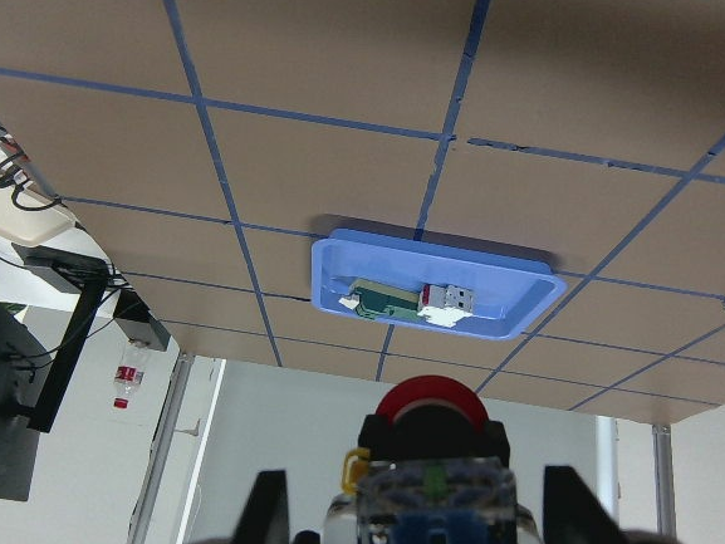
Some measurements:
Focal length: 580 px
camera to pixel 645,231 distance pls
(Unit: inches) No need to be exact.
26 inches
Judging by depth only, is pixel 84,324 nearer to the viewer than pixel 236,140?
No
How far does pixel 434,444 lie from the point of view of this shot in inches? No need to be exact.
9 inches
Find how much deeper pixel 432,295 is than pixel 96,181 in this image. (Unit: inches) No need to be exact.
5 inches
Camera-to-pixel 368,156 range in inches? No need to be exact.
23 inches
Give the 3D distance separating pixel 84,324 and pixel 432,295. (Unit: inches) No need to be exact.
27 inches
